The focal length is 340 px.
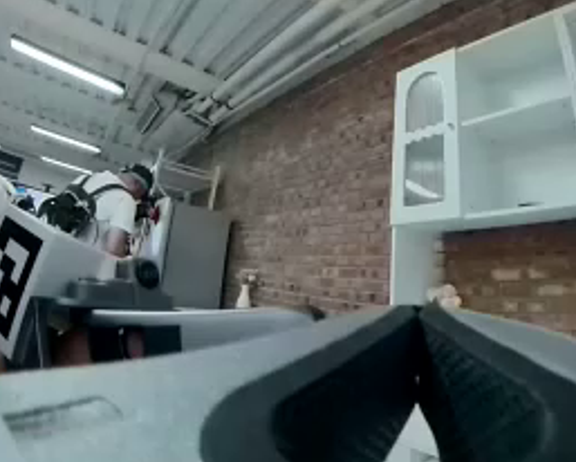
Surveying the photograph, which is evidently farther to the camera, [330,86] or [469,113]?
[330,86]

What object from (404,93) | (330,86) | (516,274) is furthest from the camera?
(330,86)

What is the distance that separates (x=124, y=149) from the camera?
18.640 ft

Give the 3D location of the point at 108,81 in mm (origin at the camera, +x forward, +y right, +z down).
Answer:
(3459, -1975, -1411)

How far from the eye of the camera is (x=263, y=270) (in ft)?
8.98

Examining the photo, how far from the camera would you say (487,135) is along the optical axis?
105.4 centimetres

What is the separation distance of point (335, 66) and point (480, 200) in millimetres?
1804

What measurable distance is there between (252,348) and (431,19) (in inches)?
83.82

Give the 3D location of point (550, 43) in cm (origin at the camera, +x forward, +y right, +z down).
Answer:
(83.8, 91.1, -65.1)

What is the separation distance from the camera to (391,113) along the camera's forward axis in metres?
1.79

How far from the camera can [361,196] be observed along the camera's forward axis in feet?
6.28

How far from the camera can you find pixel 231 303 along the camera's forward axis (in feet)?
10.01

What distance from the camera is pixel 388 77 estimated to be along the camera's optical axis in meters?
1.85

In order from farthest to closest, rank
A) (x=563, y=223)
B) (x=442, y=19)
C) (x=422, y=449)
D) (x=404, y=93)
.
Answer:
(x=442, y=19)
(x=404, y=93)
(x=563, y=223)
(x=422, y=449)

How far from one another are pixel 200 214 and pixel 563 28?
2.96m

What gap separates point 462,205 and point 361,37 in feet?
5.33

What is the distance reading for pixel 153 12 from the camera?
9.164ft

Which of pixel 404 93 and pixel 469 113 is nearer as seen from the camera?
pixel 469 113

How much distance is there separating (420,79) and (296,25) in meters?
1.18

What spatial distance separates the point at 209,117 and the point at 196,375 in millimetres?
3946

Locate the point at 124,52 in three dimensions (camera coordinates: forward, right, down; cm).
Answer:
(331.8, -180.3, -167.9)

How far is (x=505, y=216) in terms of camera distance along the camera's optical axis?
0.90 meters
